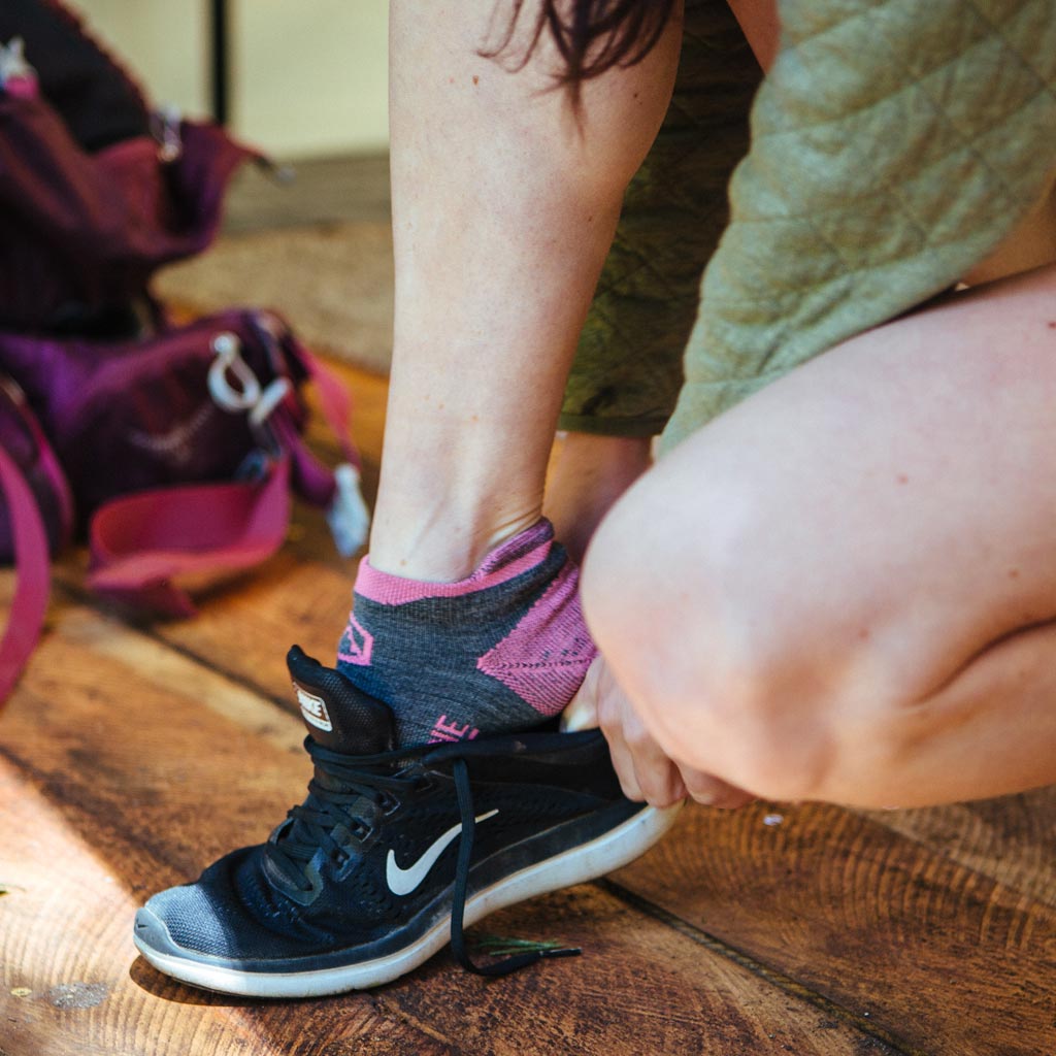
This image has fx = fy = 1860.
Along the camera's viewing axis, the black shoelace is 86.3 cm out.
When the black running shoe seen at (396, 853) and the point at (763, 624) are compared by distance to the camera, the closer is the point at (763, 624).
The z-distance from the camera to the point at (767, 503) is 70.4 cm.
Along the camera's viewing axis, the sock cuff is 86.1 cm out.
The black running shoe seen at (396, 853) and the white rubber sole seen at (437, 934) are 4.6 cm apart.
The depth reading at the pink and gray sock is 86.6 cm.
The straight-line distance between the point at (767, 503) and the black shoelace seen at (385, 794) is 26.0 cm.
